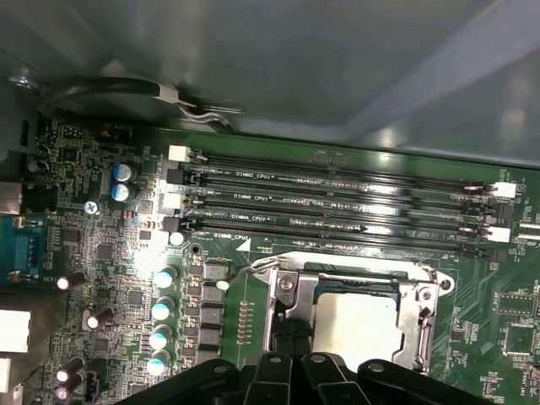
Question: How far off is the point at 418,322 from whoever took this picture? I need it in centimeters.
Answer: 16.5 cm.

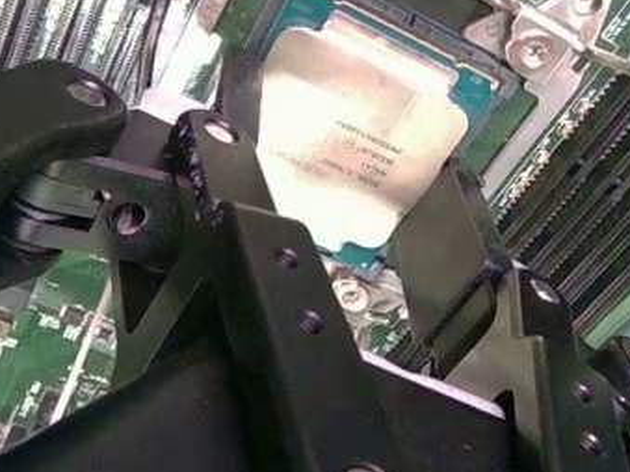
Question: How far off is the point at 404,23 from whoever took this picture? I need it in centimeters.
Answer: 13.9 cm.

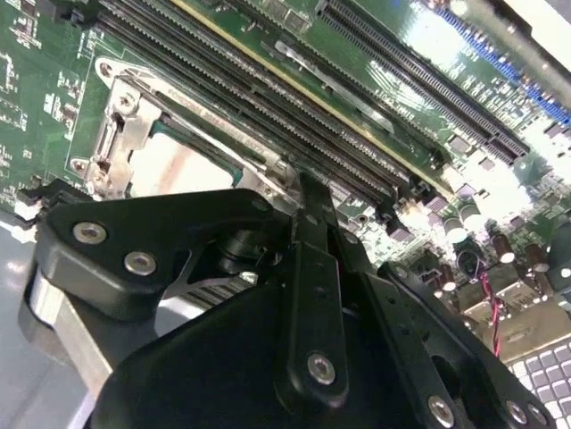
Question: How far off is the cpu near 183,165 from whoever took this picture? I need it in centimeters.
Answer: 15.4 cm.

